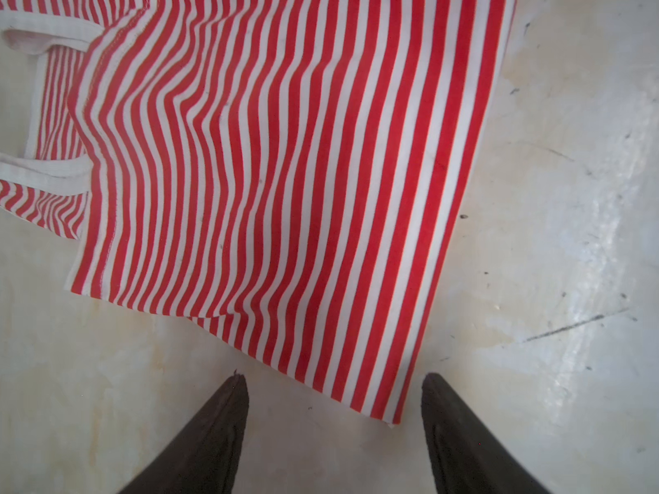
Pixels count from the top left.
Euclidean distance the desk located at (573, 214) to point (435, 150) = 0.054 m
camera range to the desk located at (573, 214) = 0.101 m
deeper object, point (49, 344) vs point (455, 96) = point (49, 344)
